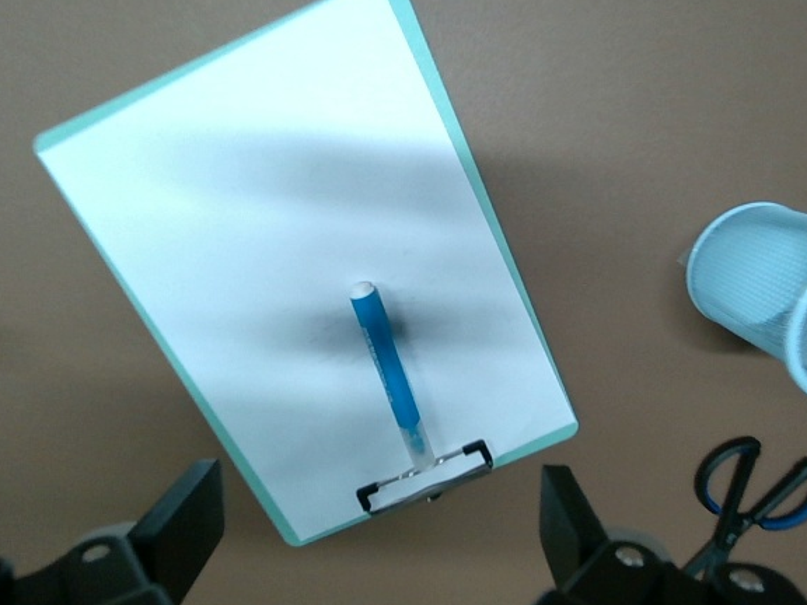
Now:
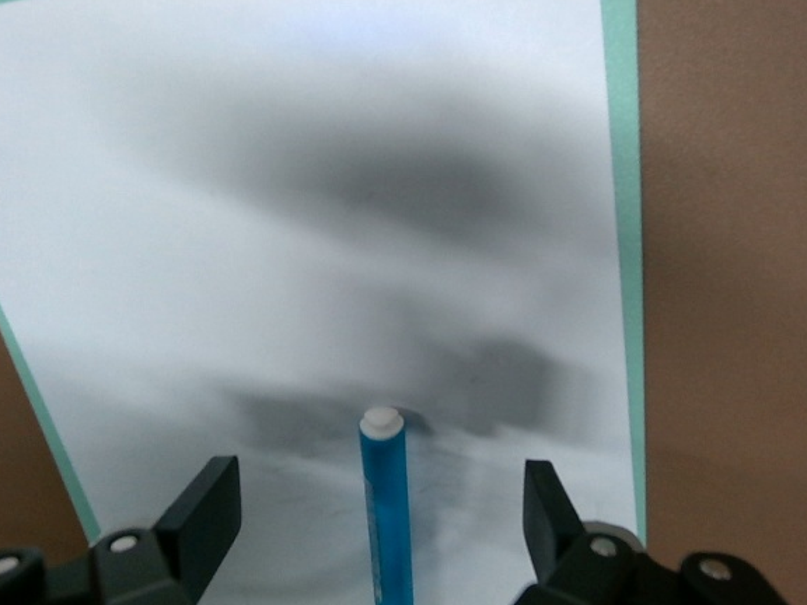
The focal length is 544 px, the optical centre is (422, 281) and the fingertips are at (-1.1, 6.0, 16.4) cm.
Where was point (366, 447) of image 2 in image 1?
[356, 306]
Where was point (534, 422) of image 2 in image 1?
[448, 266]
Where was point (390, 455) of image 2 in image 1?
[372, 305]
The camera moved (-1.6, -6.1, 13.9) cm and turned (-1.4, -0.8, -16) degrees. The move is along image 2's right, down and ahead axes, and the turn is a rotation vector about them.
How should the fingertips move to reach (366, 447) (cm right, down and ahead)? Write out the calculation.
Same point in image 1: (356, 306)
Lens distortion: small
With the camera's turn undone = (356, 306) rotated by (1.4, 0.8, 16) degrees = (361, 275)
Disparity in y = 275 - 447 = -172 px
Pixels from centre = 275 - 281 = -6 px
Depth = (focal length * move down - pixels from centre * move ahead) / disparity = (544 * (-6.1) - (-6) * 13.9) / (-172) = (-3318.4 - (-83.4)) / (-172) = -3235 / (-172) = 18.8 cm
Right of the camera = (x - centre x) * depth / focal length = (366 - 422) * 18.8 / 544 = -1.9 cm
Down from the camera = (y - centre y) * depth / focal length = (447 - 281) * 18.8 / 544 = 5.7 cm
From the fingertips = (right, down, depth) - fingertips = (-1.9, 5.7, 18.8) - (-1.1, 6.0, 16.4) = (-0.8, -0.3, 2.4) cm
Between the fingers? no
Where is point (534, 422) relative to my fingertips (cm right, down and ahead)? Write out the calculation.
Same point in image 1: (448, 266)
Lens distortion: small
With the camera's turn undone = (448, 266) rotated by (1.4, 0.8, 16) degrees = (461, 262)
Disparity in y = 262 - 422 = -160 px
Pixels from centre = 262 - 281 = -19 px
Depth = (focal length * move down - pixels from centre * move ahead) / disparity = (544 * (-6.1) - (-19) * 13.9) / (-160) = (-3318.4 - (-264.1)) / (-160) = -3054.3 / (-160) = 19.1 cm
Right of the camera = (x - centre x) * depth / focal length = (534 - 422) * 19.1 / 544 = 3.9 cm
Down from the camera = (y - centre y) * depth / focal length = (422 - 281) * 19.1 / 544 = 5.0 cm
From the fingertips = (right, down, depth) - fingertips = (3.9, 5.0, 19.1) - (-1.1, 6.0, 16.4) = (5.0, -1.0, 2.7) cm
Between the fingers? no
